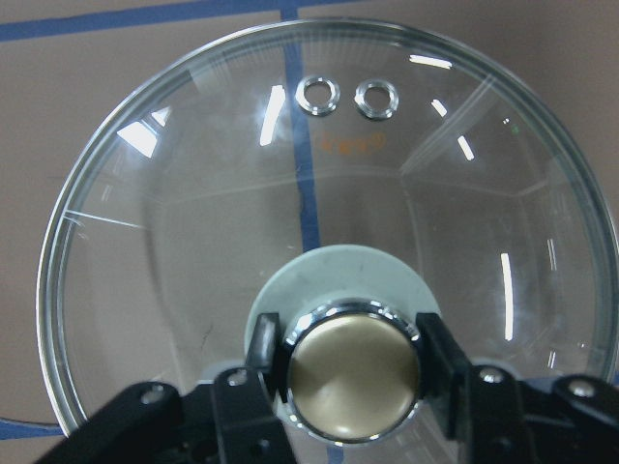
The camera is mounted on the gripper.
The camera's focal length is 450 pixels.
**Estimate how far from the lens the point at column 502, row 352 is.**
About 23.4 cm

**Estimate the depth separation of the point at column 483, row 260 relative to the point at column 525, row 414.**
About 15.0 cm

**From where the camera sits, does the point at column 225, row 107 lie nearer than the point at column 76, row 380?**
Nope

**The point at column 240, row 438 or the point at column 479, row 57, farther from camera?**
The point at column 479, row 57

**What's the length of the vector from the point at column 525, row 414 to the point at column 225, row 107?**
About 17.8 cm

